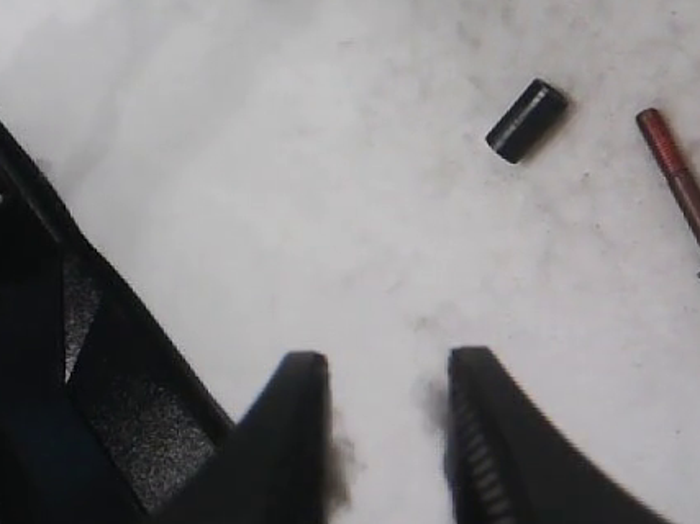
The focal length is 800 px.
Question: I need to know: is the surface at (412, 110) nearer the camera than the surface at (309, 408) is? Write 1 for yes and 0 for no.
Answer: 0

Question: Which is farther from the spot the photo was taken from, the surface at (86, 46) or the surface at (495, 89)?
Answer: The surface at (86, 46) is farther.

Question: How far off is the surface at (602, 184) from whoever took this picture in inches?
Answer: Roughly 12.9 in.

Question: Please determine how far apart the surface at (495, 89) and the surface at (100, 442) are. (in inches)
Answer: Just about 12.2 in.

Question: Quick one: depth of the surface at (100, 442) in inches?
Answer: The camera is 19.2 in from the surface at (100, 442).

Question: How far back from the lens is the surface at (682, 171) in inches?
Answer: That's 11.9 in.

